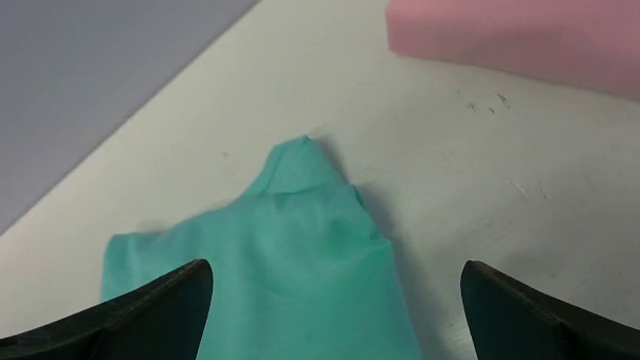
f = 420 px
If you stood behind the camera looking the way it points, which hand would be on the side of the pink shirt at 550,21: right or left?
A. left
B. right
B
Is there more horizontal room between the pink shirt at 550,21 and the right edge of the photo than between it and the left edge?
A. no
B. yes
A
